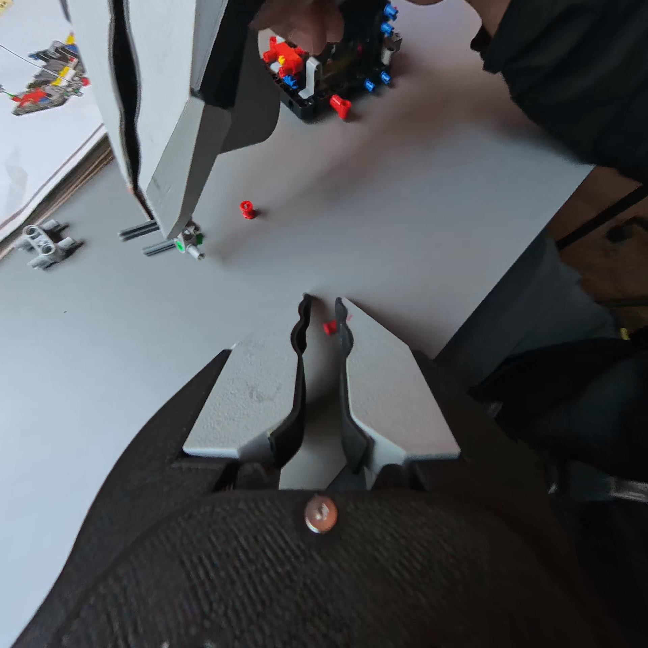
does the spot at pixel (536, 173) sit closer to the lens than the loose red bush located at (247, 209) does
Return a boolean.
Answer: False
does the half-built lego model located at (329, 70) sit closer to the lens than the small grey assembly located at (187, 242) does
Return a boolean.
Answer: False
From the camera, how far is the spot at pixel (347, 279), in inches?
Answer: Approximately 6.3 inches.
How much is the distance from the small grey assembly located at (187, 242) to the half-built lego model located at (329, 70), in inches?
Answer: Approximately 6.3 inches.
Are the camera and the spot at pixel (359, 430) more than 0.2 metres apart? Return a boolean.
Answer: False
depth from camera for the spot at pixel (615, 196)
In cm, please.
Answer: Approximately 106.7 centimetres.
